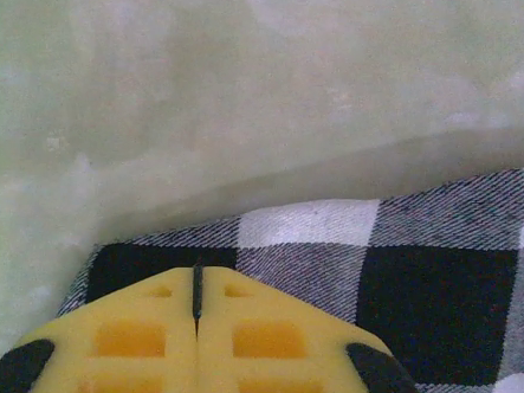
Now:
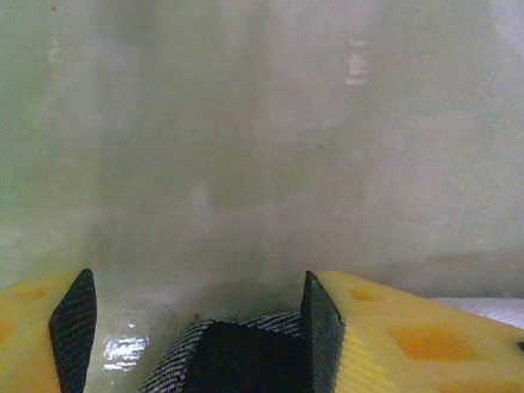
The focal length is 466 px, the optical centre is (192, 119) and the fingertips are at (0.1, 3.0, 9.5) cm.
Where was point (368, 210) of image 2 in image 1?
[201, 152]
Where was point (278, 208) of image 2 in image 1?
[138, 162]
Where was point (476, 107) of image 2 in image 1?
[256, 70]
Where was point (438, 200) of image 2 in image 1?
[248, 138]
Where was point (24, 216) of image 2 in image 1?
out of view
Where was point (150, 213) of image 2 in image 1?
[52, 179]
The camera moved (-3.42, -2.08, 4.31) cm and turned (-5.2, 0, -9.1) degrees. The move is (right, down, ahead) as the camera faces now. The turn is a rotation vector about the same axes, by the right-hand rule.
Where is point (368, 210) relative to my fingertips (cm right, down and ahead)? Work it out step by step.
Match in image 1: (201, 152)
Lens distortion: small
Corrected for the turn = (201, 152) rotated by (5.2, 0, 9.1) degrees = (199, 111)
Shift in x = 199 − 368 = -169 px
Pixels from centre = 199 − 192 = 7 px
Depth = (focal length × move right − pixels from centre × move ahead) ÷ shift = (466 × (-3.42) − 7 × 4.31) ÷ (-169) = (-1593.72 − 30.17) ÷ (-169) = -1623.89 ÷ (-169) = 9.6 cm
Right of the camera = (x − centre x) × depth ÷ focal length = (368 − 192) × 9.6 ÷ 466 = 3.6 cm
Down from the camera = (y − centre y) × depth ÷ focal length = (210 − 119) × 9.6 ÷ 466 = 1.9 cm
From the fingertips = (right, down, depth) − fingertips = (3.6, 1.9, 9.6) − (0.1, 3.0, 9.5) = (3.5, -1.1, 0.1) cm
Between the fingers? maybe
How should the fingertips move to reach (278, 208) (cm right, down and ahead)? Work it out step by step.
Match in image 1: (138, 162)
Lens distortion: small
Corrected for the turn = (138, 162) rotated by (5.2, 0, 9.1) degrees = (135, 111)
Shift in x = 135 − 278 = -143 px
Pixels from centre = 135 − 192 = -57 px
Depth = (focal length × move right − pixels from centre × move ahead) ÷ shift = (466 × (-3.42) − (-57) × 4.31) ÷ (-143) = (-1593.72 − (-245.67)) ÷ (-143) = -1348.05 ÷ (-143) = 9.4 cm
Right of the camera = (x − centre x) × depth ÷ focal length = (278 − 192) × 9.4 ÷ 466 = 1.7 cm
Down from the camera = (y − centre y) × depth ÷ focal length = (208 − 119) × 9.4 ÷ 466 = 1.8 cm
From the fingertips = (right, down, depth) − fingertips = (1.7, 1.8, 9.4) − (0.1, 3.0, 9.5) = (1.6, -1.2, -0.1) cm
Between the fingers? maybe
